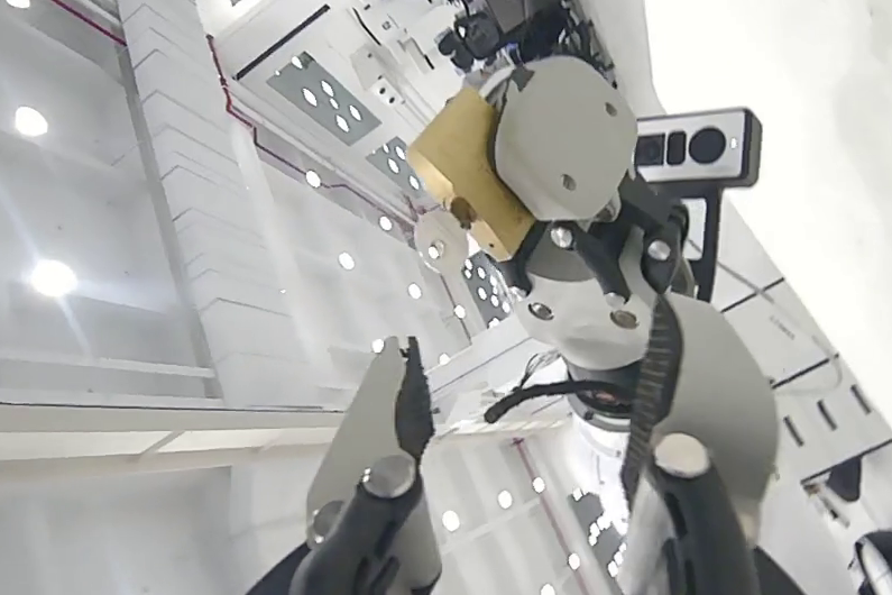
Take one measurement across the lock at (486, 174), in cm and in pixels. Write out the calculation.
Real span ≈ 4.4 cm
Edges: (433, 119), (533, 222)
Apparent span = √((533 − 433)² + (222 − 119)²) = 144 px
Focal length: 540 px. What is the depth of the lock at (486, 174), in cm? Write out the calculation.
Depth = focal length × real span / apparent span = 540 × 4.4 / 144 = 16.5 cm
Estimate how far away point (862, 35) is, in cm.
27.8
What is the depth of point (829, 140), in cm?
36.9
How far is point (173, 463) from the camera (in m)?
2.93
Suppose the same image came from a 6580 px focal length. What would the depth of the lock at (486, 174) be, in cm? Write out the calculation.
Depth = focal length × real span / apparent span = 6580 × 4.4 / 144 = 201.1 cm
